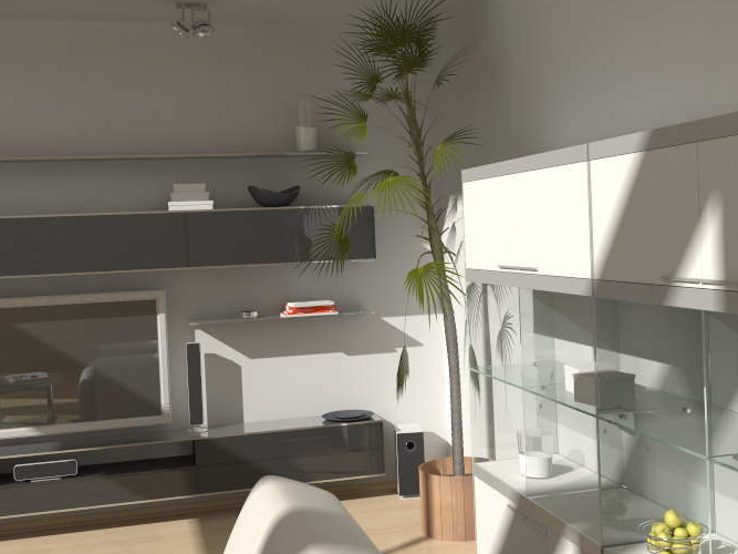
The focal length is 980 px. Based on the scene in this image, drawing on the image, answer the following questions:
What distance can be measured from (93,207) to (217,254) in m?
0.75

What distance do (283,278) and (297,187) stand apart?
1.73 ft

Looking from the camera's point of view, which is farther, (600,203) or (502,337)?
(502,337)

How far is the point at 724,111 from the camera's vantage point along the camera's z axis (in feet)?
9.67

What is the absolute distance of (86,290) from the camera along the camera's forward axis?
5.39 metres

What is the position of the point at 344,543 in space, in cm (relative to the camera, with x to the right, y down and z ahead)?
(-5, 59, 220)

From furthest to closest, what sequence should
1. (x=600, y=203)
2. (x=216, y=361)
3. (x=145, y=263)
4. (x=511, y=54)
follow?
(x=216, y=361), (x=145, y=263), (x=511, y=54), (x=600, y=203)

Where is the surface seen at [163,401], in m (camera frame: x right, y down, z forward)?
(-1.12, 0.67, 5.42)

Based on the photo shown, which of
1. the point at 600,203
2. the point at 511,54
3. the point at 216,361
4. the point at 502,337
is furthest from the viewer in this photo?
the point at 216,361

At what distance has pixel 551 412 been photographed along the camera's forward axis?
364cm

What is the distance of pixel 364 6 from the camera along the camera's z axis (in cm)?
516

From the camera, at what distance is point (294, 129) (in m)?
5.62

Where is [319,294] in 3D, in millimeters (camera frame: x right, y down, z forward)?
(-285, 98, 5687)

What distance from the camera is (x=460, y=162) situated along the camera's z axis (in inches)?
212

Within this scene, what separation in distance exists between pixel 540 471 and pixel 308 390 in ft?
7.47

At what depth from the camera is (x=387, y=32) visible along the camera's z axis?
14.7 feet

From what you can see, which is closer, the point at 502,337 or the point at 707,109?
the point at 707,109

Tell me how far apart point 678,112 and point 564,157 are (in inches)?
16.8

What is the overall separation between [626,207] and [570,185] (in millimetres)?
380

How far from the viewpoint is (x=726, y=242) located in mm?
2302

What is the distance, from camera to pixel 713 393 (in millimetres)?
2430

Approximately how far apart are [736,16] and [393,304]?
3224 mm
